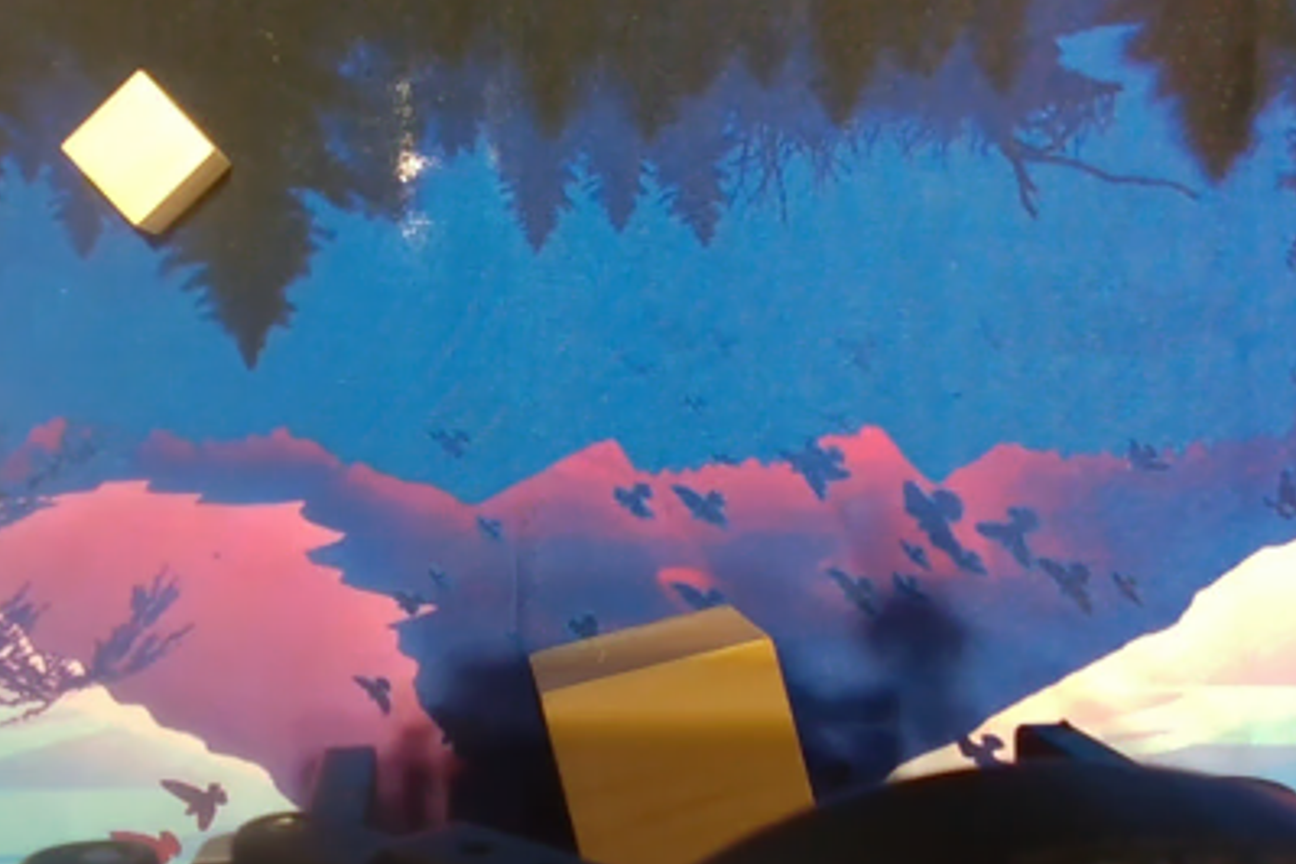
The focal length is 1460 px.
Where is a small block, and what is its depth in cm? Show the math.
Location: (138, 147)
Edge pixels: (99, 108), (193, 202)
Apparent size = sqrt((193 - 99)^2 + (202 - 108)^2) = 133 px
True size: about 3.5 cm
Depth = focal length * true size / apparent size = 1460 * 3.5 / 133 = 38.4 cm
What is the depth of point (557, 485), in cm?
42.5
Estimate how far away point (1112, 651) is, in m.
0.425
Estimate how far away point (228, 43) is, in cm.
42.4
